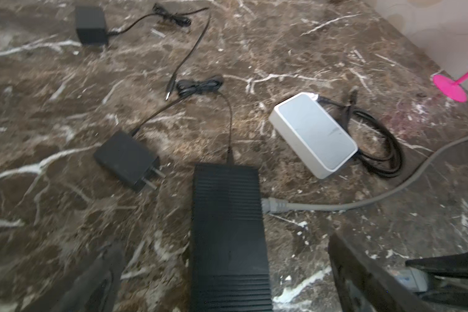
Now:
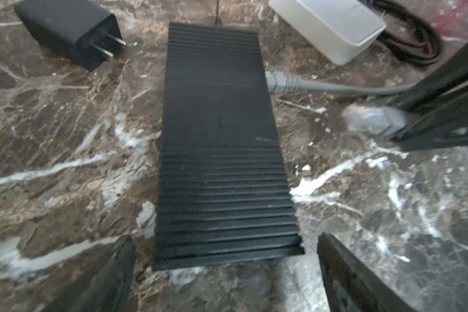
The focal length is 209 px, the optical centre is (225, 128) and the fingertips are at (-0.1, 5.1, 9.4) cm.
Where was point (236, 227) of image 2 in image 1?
out of view
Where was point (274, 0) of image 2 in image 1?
[273, 119]
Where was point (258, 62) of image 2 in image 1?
[256, 197]
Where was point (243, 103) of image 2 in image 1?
[244, 236]
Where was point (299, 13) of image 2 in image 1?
[291, 137]
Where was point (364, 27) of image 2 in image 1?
[340, 151]
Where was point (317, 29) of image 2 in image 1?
[305, 152]
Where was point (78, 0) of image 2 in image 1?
[135, 145]
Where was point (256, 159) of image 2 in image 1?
[252, 286]
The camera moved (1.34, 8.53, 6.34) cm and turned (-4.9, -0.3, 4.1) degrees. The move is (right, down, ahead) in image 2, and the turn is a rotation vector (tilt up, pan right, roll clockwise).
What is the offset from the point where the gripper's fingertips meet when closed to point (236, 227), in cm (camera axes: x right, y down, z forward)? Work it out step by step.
Same point in image 1: out of view, so can't triangulate
Depth by eye ≈ 9.3 cm
Right of the camera ≈ 0.5 cm
Down from the camera ≈ 4.1 cm
Offset = (right, down, depth) - fingertips = (0.5, 4.1, 9.3) - (-0.1, 5.1, 9.4) = (0.6, -1.0, -0.1) cm
Between the fingers? yes
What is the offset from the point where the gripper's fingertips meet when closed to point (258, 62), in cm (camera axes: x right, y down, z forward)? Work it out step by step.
Same point in image 1: (256, 197)
Lens distortion: small, but non-square pixels can throw off triangulation
Depth by eye ≈ 14.4 cm
Right of the camera ≈ 2.3 cm
Down from the camera ≈ -4.2 cm
Offset = (right, down, depth) - fingertips = (2.3, -4.2, 14.4) - (-0.1, 5.1, 9.4) = (2.4, -9.3, 5.0) cm
Between the fingers? no
